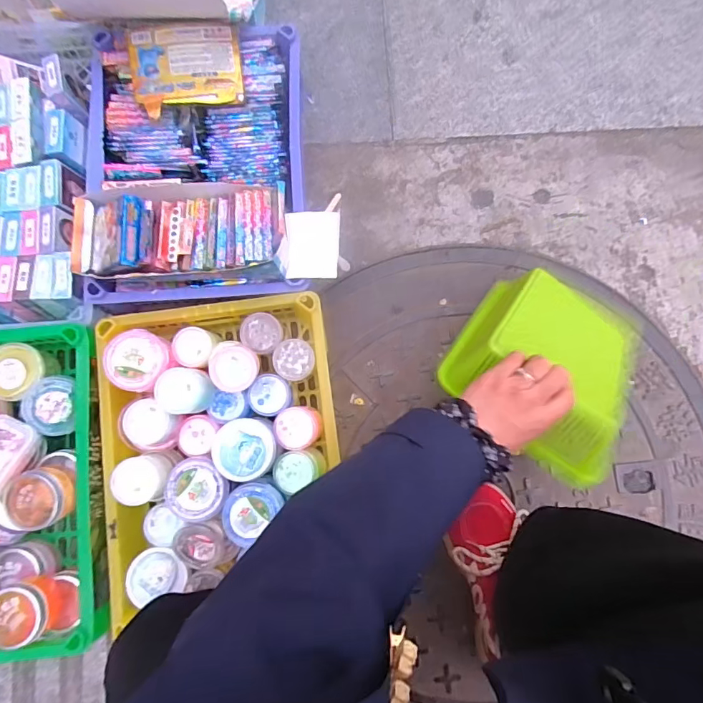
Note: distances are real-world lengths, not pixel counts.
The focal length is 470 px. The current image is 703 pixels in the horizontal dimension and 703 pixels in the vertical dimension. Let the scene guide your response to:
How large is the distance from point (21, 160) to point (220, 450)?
1.599 ft

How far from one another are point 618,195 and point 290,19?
608mm

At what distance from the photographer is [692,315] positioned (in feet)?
2.305

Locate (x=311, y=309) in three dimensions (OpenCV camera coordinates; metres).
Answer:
(-0.052, -0.054, 0.597)

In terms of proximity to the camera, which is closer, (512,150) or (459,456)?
(459,456)

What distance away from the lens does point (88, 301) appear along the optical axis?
0.612 metres

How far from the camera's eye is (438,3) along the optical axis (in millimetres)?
781

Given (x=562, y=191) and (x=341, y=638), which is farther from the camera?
(x=562, y=191)

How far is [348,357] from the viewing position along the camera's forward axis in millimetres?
681

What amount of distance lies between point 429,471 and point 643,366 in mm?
499

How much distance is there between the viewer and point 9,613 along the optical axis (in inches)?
20.65

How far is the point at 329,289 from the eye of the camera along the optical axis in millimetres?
696

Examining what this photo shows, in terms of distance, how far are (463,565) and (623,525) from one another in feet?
0.668

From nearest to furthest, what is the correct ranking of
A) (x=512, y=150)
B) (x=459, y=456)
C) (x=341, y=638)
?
(x=341, y=638) < (x=459, y=456) < (x=512, y=150)

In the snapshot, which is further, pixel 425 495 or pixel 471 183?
pixel 471 183

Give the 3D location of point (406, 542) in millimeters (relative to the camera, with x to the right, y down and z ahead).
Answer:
(38, 132, 321)

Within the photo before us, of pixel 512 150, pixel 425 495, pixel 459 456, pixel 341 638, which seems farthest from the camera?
pixel 512 150

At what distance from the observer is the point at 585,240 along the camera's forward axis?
72.1 centimetres

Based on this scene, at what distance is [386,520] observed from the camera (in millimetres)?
309

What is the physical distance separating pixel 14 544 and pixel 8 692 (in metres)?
0.208

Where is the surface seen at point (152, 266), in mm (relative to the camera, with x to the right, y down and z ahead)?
(-234, -100, 549)

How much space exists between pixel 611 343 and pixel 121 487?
2.009 ft

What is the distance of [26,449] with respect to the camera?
1.869 feet
